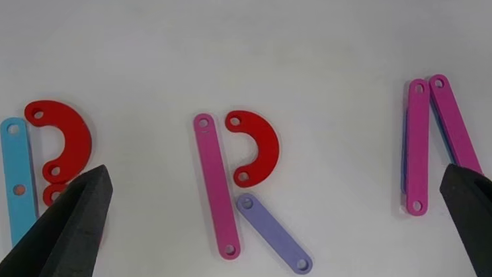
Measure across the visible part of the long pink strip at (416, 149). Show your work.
Actual span ≈ 13.1 cm
Opposite edges: (416, 215), (417, 79)
Span in the image = √((417 - 416)² + (215 - 79)²) = 136 px
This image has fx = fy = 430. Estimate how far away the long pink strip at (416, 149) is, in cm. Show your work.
Depth = focal length × actual span / span in the image = 430 × 13.1 / 136 = 41.4 cm
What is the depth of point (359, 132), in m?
0.40
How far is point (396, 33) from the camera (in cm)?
42.2
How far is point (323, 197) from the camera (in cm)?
38.5
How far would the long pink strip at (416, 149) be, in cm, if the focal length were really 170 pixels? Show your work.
Depth = focal length × actual span / span in the image = 170 × 13.1 / 136 = 16.4 cm
